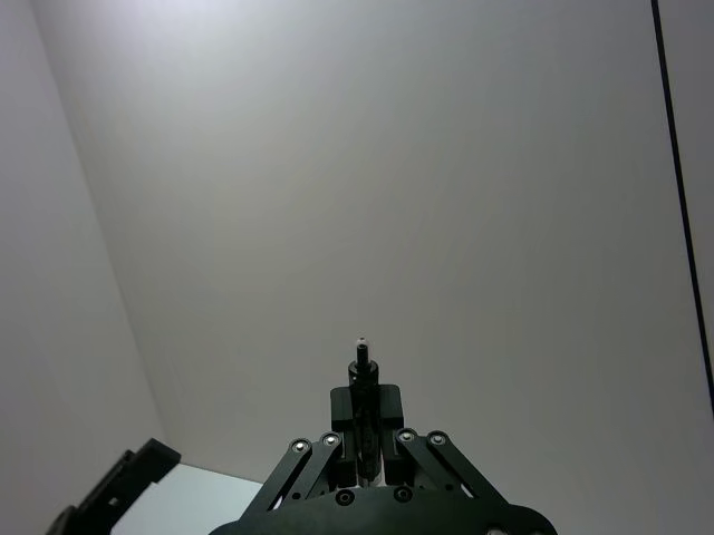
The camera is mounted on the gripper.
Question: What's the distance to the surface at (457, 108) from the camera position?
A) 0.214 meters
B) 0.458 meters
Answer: B

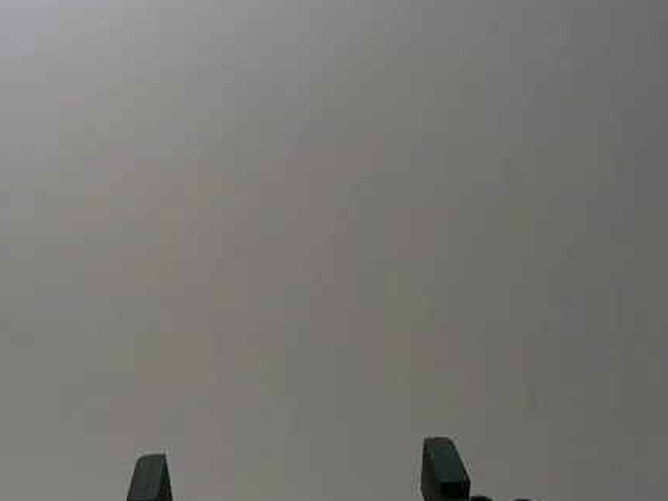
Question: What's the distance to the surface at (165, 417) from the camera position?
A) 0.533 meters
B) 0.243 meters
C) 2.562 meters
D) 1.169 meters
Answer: A

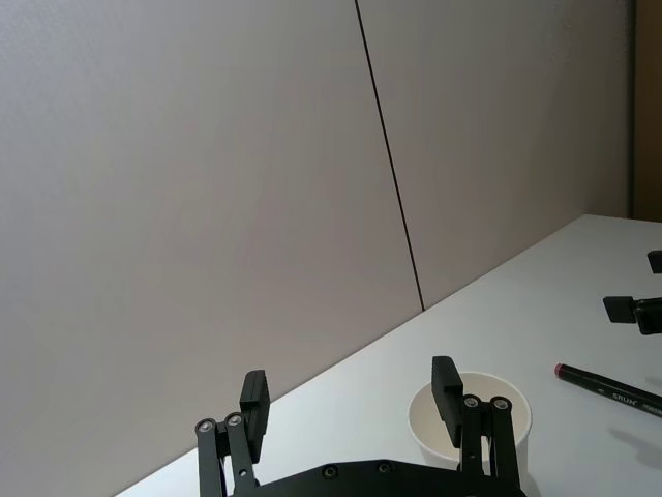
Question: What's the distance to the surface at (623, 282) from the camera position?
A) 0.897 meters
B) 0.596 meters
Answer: B

